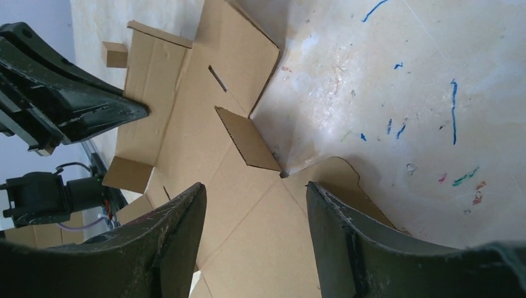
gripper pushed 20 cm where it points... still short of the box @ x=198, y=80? no
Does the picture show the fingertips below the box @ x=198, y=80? yes
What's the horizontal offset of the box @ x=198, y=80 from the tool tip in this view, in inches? 2.0 in left
